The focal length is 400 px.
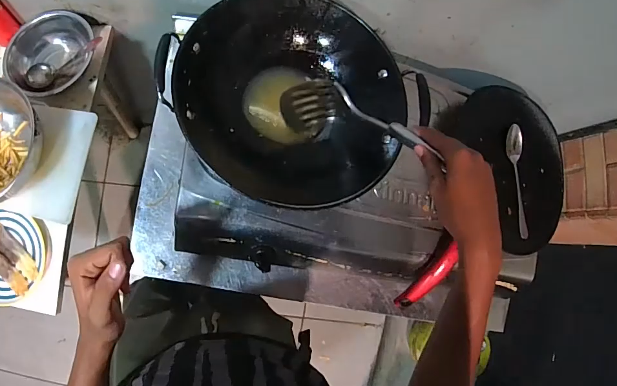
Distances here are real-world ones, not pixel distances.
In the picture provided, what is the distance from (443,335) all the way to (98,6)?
0.776 m

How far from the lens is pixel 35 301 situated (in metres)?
0.581

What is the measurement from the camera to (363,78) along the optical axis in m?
0.578

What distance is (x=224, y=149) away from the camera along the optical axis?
1.644 ft

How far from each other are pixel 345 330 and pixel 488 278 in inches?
48.57

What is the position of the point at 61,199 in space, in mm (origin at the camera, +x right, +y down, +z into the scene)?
(-399, 0, 561)

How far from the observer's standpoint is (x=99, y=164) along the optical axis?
1.339 m

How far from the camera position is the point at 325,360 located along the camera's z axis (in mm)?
1449

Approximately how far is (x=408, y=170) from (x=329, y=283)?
9.92 inches

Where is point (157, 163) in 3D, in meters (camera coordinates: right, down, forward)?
(-0.262, -0.056, 0.665)

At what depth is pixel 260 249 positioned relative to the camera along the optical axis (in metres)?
0.611

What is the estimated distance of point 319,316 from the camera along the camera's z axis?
1528mm

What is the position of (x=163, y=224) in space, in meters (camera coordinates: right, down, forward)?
(-0.251, 0.053, 0.657)

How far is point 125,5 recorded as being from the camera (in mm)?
639

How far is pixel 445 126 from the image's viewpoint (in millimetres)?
681
